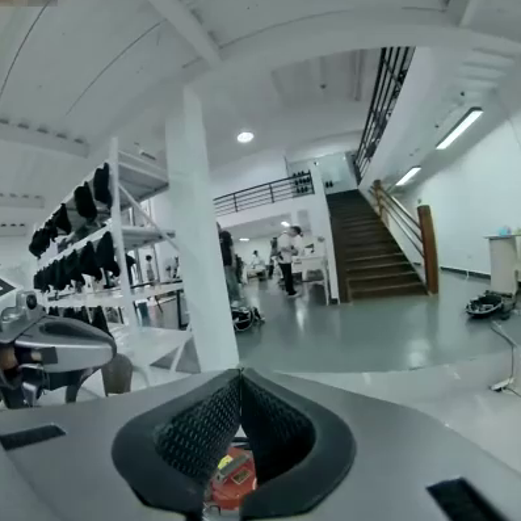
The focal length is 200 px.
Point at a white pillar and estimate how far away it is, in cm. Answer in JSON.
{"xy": [189, 190], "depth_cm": 132.0}
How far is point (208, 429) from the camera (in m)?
0.073
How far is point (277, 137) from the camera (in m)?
5.508
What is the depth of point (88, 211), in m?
1.066
